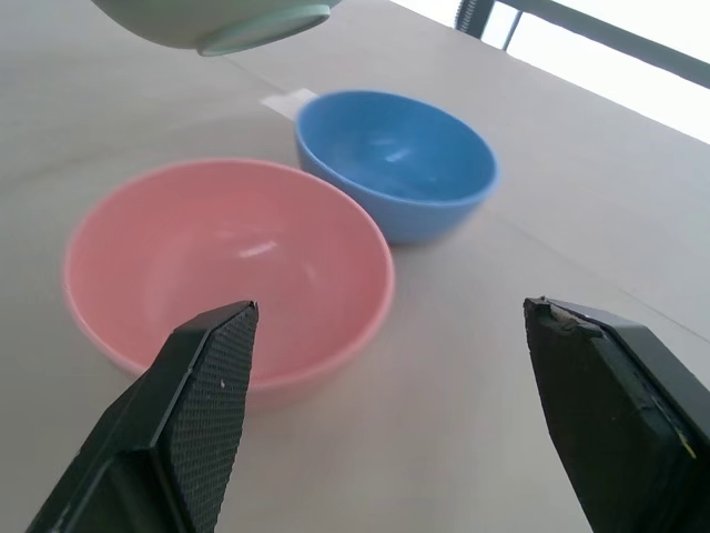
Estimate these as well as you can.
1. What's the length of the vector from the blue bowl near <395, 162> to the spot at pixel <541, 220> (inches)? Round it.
around 5 in
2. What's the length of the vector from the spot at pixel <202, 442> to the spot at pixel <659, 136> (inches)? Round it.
around 26 in
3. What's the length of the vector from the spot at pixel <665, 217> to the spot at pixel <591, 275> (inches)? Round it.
around 6 in
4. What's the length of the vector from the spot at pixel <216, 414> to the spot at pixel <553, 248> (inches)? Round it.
around 13 in
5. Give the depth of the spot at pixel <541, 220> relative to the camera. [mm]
around 366 mm
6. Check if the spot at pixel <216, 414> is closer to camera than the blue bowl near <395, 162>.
yep
